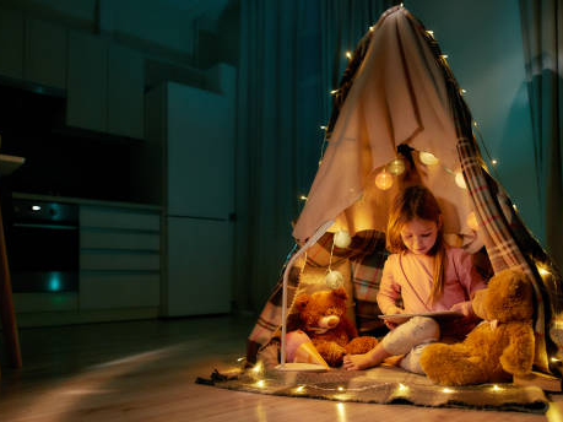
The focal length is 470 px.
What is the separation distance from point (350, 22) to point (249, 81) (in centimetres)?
118

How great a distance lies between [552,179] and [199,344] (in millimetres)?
1987

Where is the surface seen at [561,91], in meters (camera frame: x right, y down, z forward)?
(1.44, -0.61, 2.38)

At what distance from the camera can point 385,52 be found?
1.80 meters

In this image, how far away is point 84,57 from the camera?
12.1 ft

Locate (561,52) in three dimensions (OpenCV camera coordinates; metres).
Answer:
(1.45, -0.82, 2.40)

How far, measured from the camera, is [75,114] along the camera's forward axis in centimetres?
365

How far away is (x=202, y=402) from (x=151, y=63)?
3604 mm

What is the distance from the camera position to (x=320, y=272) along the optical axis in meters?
2.06

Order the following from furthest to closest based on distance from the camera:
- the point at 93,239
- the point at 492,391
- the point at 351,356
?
1. the point at 93,239
2. the point at 351,356
3. the point at 492,391

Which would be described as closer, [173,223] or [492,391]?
[492,391]

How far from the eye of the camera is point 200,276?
12.7 feet

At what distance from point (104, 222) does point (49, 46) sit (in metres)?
1.36

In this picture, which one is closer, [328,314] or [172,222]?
[328,314]

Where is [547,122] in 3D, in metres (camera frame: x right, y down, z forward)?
(1.38, -0.46, 2.41)

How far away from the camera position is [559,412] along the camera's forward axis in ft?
3.65

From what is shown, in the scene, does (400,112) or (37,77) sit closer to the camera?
(400,112)

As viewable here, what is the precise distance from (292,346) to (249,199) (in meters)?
2.43

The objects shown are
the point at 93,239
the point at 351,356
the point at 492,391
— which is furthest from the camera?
the point at 93,239

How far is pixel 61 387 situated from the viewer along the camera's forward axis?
153 cm

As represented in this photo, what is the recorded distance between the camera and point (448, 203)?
1.95 metres

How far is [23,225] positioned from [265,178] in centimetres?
173

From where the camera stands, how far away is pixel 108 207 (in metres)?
3.56
